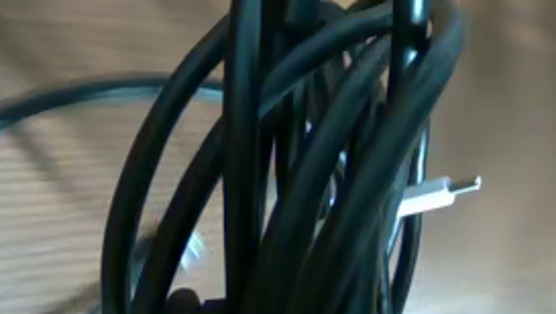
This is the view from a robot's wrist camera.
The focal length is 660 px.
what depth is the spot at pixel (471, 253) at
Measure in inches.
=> 18.1 in
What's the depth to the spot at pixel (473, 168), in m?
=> 0.429 m
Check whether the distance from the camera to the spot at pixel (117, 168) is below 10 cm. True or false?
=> false
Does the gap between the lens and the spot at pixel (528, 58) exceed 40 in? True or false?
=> false
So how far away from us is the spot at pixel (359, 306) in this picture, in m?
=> 0.078 m
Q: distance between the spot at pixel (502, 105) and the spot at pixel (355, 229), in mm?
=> 389 mm
